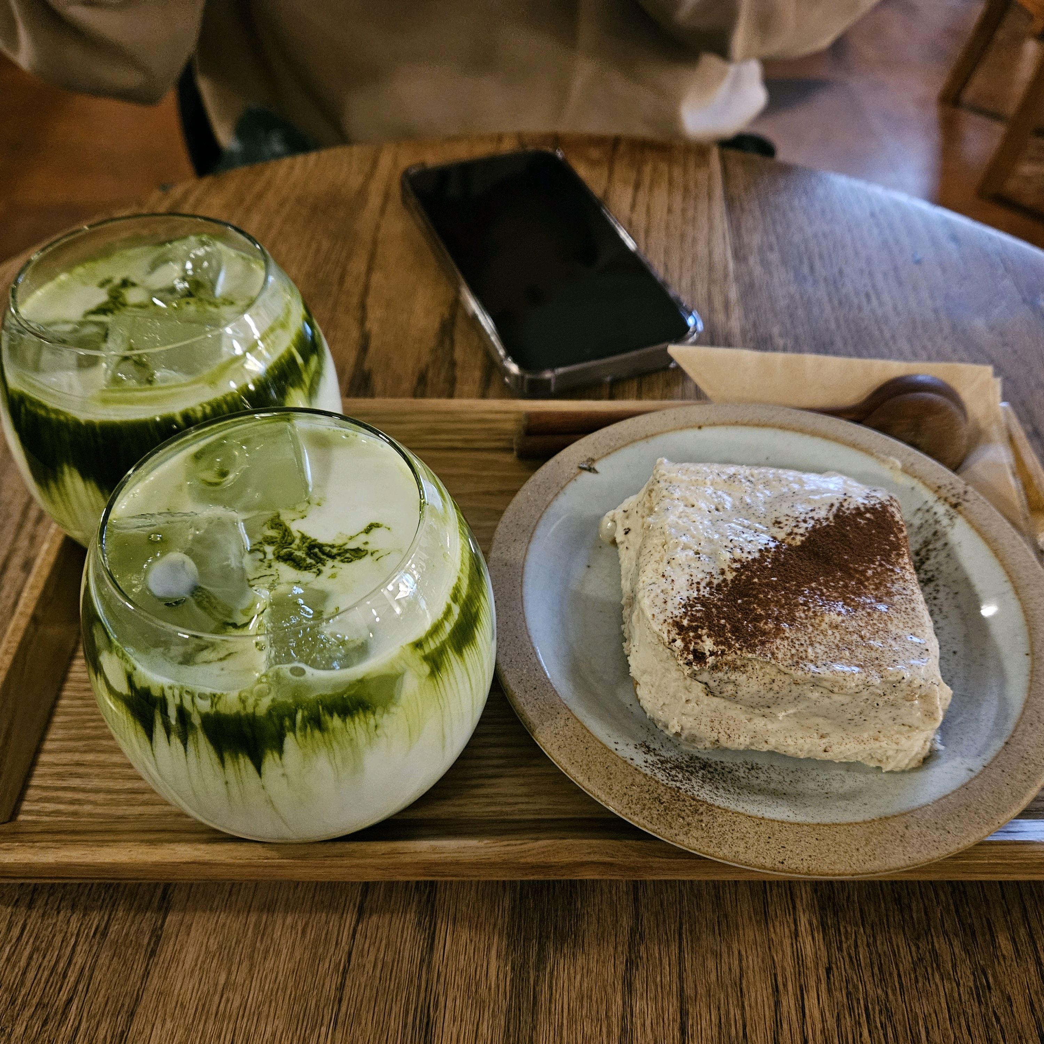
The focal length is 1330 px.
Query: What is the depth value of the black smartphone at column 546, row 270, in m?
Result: 0.505 metres or so.
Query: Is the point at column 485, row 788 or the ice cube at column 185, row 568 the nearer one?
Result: The ice cube at column 185, row 568 is in front.
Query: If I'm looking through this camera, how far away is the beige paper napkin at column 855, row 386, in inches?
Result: The depth is 17.6 inches.
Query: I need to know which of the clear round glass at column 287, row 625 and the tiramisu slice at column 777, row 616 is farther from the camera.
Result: The tiramisu slice is further away.
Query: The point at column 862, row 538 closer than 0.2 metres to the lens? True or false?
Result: false
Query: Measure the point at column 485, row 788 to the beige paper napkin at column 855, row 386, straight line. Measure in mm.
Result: Estimated: 195 millimetres.
